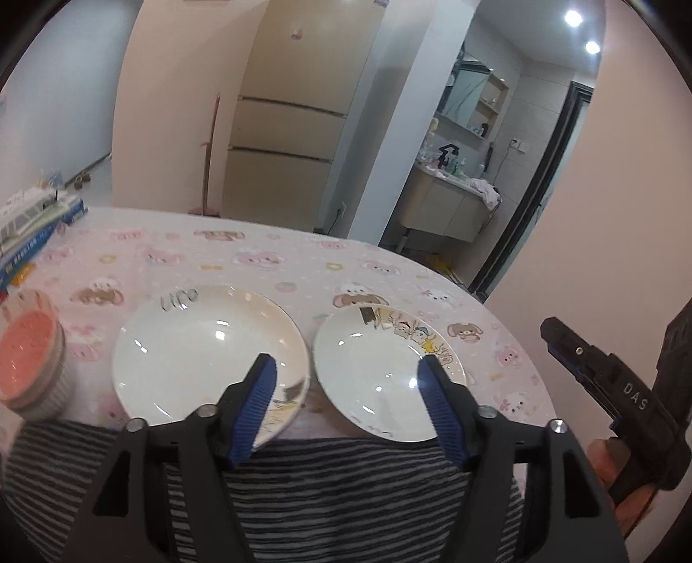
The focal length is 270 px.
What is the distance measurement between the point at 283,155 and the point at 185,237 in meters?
0.874

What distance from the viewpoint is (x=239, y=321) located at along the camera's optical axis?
295 mm

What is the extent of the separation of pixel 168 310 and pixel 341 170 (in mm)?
1703

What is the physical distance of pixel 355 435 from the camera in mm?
240

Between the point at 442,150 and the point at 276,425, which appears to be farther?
the point at 442,150

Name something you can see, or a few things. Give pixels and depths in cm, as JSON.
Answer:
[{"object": "lone plate", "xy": [381, 372], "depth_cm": 31.3}]

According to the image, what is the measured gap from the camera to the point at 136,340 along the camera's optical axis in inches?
8.13

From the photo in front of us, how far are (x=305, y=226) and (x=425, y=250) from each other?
1395mm

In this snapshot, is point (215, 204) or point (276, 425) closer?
point (276, 425)

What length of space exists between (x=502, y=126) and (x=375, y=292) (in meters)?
2.289

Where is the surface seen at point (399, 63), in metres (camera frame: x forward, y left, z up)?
(1.062, -0.309, 1.255)

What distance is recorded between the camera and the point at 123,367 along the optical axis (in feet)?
0.571

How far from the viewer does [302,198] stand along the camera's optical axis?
127.4cm

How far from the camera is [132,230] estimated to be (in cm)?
36.5

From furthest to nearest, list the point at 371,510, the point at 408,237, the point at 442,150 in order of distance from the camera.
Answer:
the point at 408,237 → the point at 442,150 → the point at 371,510

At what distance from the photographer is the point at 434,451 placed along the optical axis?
21.8cm

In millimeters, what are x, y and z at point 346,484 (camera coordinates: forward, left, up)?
(178, -2, -163)

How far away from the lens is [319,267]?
458 mm
